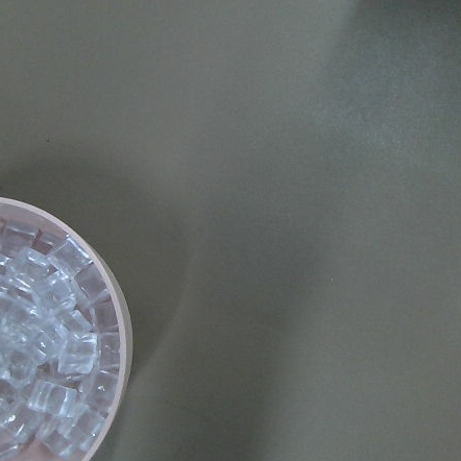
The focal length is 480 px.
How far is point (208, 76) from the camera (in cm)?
39.9
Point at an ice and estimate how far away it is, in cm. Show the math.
Location: (18, 235)
Opposite edges: (12, 256), (22, 224)
Span in pixels = √((22 − 12)² + (256 − 224)²) = 34 px
True span ≈ 2.5 cm
Depth = focal length × true span / span in pixels = 480 × 2.5 / 34 = 35.3 cm
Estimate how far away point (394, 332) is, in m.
0.367
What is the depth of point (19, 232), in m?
0.348
